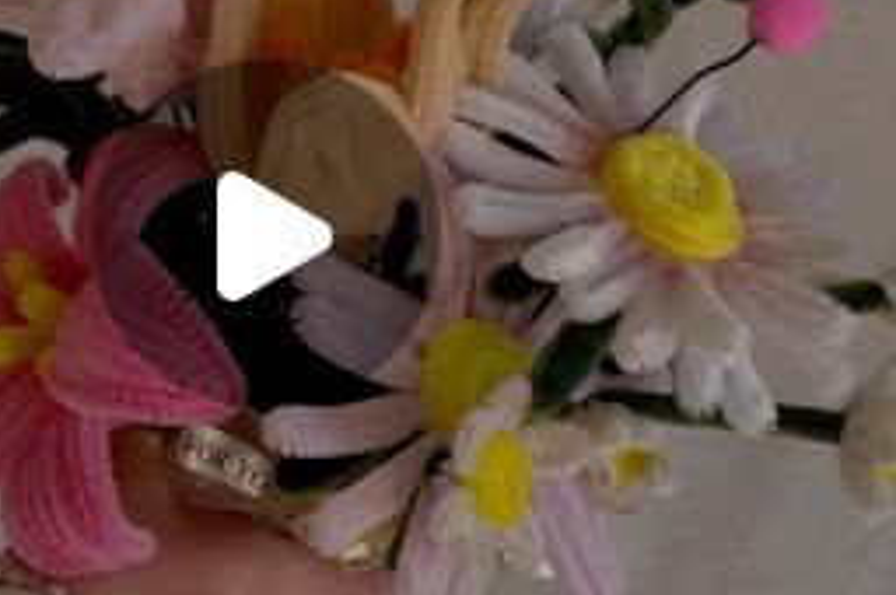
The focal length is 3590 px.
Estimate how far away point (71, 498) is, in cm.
86.3
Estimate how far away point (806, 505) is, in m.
1.187
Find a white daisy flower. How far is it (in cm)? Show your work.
Location: (652, 225)
Endpoints: (467, 89), (841, 397)
Size in the image = √((841 - 467)² + (397 - 89)²) = 484 px
Physical size ≈ 11.2 cm
Depth = focal length × physical size / size in the image = 3590 × 11.2 / 484 = 83.1 cm
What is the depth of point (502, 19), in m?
0.844
